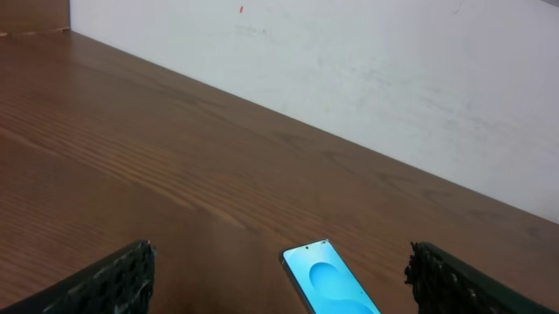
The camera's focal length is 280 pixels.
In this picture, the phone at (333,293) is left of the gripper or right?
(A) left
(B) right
B
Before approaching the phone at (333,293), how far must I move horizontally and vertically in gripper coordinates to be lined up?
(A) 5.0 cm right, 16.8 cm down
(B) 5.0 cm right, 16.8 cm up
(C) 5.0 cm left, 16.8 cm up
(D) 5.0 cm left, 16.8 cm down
A
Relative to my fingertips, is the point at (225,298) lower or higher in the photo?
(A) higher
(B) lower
B
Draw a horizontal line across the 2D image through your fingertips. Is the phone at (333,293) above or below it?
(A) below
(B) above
A
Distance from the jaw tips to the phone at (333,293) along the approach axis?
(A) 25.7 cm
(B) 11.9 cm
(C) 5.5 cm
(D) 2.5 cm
B
